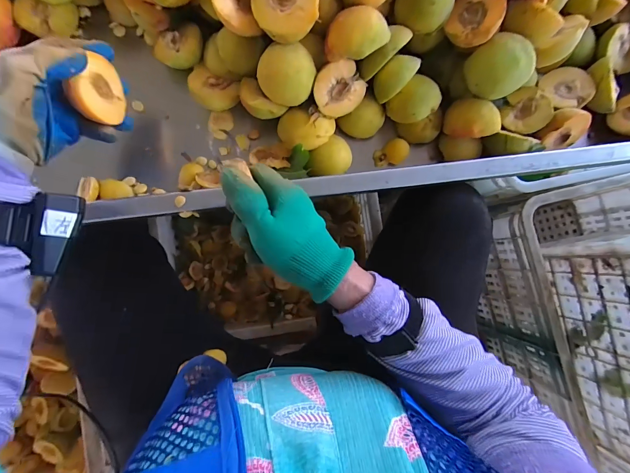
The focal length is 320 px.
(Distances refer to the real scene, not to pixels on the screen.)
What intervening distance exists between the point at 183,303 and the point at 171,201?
24.1cm

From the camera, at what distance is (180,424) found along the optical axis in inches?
9.31

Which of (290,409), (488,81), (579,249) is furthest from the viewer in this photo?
(579,249)

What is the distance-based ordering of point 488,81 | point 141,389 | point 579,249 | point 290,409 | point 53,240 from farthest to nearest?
point 579,249 > point 141,389 > point 488,81 > point 53,240 > point 290,409

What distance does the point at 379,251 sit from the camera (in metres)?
0.43

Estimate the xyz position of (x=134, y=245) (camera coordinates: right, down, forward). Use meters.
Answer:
(-0.259, 0.012, 0.464)

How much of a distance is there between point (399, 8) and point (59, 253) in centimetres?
39.5

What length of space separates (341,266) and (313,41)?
232 millimetres

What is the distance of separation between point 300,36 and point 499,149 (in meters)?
0.25

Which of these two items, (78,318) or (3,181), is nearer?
(3,181)

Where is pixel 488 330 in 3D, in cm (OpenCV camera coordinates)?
(38.0, 20.5, 70.8)

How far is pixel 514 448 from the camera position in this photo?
0.786 ft

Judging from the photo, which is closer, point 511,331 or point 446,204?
point 446,204

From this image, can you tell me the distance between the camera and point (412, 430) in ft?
0.78

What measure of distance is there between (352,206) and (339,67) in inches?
10.66

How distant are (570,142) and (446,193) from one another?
15.7cm

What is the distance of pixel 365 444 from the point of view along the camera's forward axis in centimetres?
22.0

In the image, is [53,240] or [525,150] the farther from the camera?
[525,150]

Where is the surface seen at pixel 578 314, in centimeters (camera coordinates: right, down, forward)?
(42.3, 12.6, 52.1)

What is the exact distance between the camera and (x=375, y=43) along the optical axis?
30.3cm

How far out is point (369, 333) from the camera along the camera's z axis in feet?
0.87

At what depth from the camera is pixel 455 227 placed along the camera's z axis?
37.8 centimetres

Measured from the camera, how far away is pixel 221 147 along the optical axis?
39.0 cm
